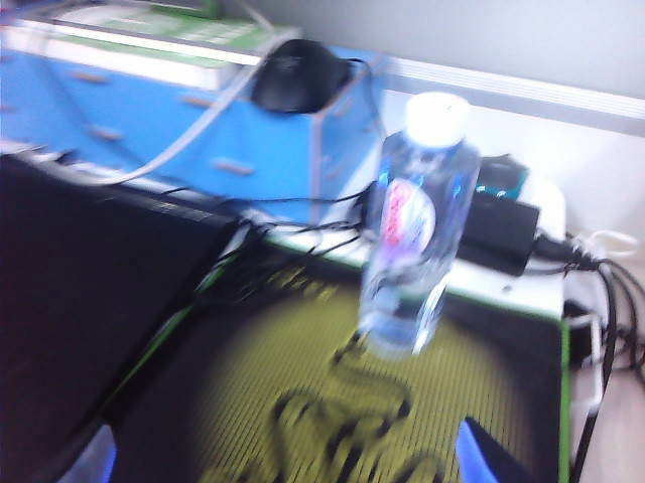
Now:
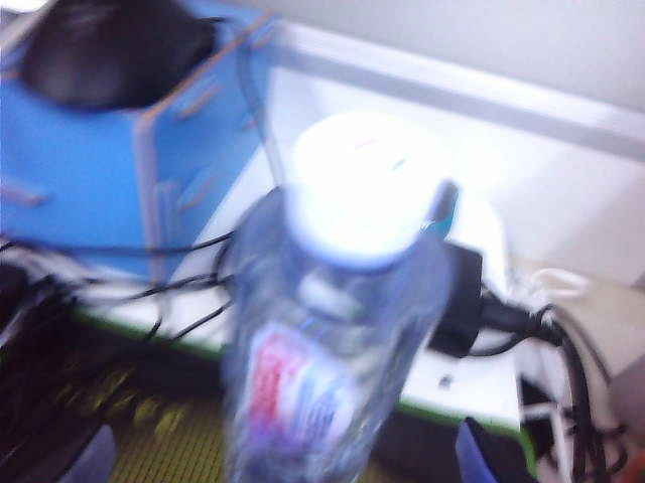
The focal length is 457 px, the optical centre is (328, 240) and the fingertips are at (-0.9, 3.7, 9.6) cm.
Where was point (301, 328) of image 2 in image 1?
[409, 179]
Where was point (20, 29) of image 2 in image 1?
[249, 73]
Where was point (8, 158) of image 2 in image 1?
[236, 147]
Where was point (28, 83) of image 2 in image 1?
[255, 101]
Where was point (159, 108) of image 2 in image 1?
[324, 111]
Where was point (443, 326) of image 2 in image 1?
[504, 249]
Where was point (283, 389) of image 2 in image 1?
[400, 214]
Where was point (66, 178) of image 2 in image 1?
[266, 157]
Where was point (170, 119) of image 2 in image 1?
[330, 117]
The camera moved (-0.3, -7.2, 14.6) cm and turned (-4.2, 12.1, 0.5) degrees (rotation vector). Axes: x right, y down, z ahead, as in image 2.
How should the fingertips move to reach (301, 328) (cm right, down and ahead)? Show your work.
Same point in image 1: (409, 179)
Lens distortion: small
Corrected for the turn = (409, 179) rotated by (4.2, -12.1, -0.5) degrees = (311, 145)
Disparity in y = 145 - 328 = -183 px
Pixels from centre = 145 - 240 = -95 px
Depth = (focal length * move down - pixels from centre * move ahead) / disparity = (457 * (-7.2) - (-95) * 14.6) / (-183) = (-3290.4 - (-1387)) / (-183) = -1903.4 / (-183) = 10.4 cm
Right of the camera = (x - centre x) * depth / focal length = (301 - 328) * 10.4 / 457 = -0.6 cm
Down from the camera = (y - centre y) * depth / focal length = (328 - 240) * 10.4 / 457 = 2.0 cm
Offset = (right, down, depth) - fingertips = (-0.6, 2.0, 10.4) - (-0.9, 3.7, 9.6) = (0.3, -1.7, 0.8) cm
Would the fingertips close on that exact spot? no
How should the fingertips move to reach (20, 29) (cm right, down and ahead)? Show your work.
Same point in image 1: (249, 73)
Lens distortion: small
Corrected for the turn = (249, 73) rotated by (4.2, -12.1, -0.5) degrees = (138, 23)
Disparity in x = 138 - 20 = 118 px
Pixels from centre = 138 - 328 = -190 px
Depth = (focal length * move right - pixels from centre * move ahead) / disparity = (457 * (-0.3) - (-190) * 14.6) / 118 = (-137.1 - (-2774)) / 118 = 2636.9 / 118 = 22.3 cm
Right of the camera = (x - centre x) * depth / focal length = (20 - 328) * 22.3 / 457 = -15.0 cm
Down from the camera = (y - centre y) * depth / focal length = (29 - 240) * 22.3 / 457 = -10.3 cm
Offset = (right, down, depth) - fingertips = (-15.0, -10.3, 22.3) - (-0.9, 3.7, 9.6) = (-14.1, -14.0, 12.7) cm
Would the fingertips close on that exact spot? no
